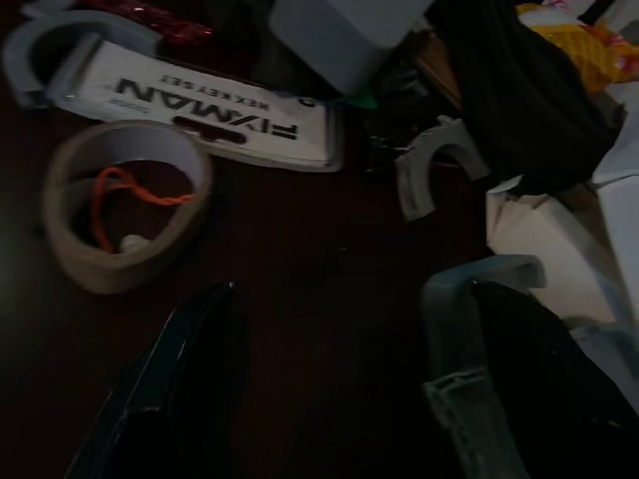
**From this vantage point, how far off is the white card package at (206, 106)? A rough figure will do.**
The distance between the lens and the white card package at (206, 106) is 6 inches.

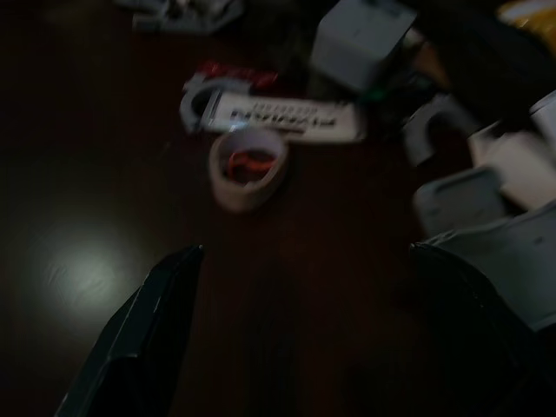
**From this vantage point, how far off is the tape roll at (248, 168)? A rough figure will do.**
The distance between the lens and the tape roll at (248, 168) is 8 inches.

